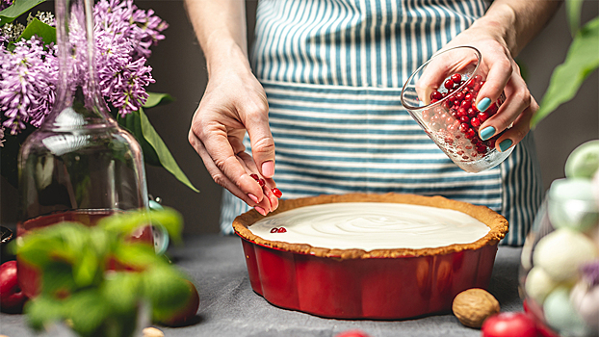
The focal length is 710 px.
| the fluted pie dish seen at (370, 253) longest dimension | 22.0 centimetres |
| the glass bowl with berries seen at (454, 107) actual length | 11.7 centimetres |
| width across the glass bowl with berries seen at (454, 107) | 8.3 centimetres |
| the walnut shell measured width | 3.2 centimetres |
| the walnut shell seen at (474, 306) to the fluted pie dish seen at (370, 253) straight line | 9.5 centimetres |
